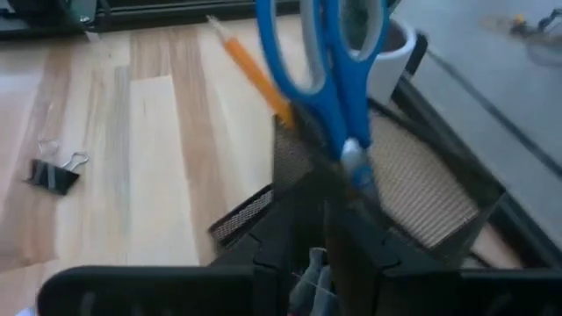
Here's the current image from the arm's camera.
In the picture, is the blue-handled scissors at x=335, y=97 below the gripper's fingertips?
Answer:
No.
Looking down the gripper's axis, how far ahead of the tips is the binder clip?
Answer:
Around 0.099m.
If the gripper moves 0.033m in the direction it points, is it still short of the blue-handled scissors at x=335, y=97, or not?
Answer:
Yes.
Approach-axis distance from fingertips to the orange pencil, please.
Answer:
Around 0.044m.
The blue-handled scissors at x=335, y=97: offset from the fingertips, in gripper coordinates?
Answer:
Right 0.015m, then up 0.035m, then forward 0.046m.
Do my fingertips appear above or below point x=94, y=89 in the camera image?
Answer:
Below.
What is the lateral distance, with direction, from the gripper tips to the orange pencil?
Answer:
Left 0.022m.
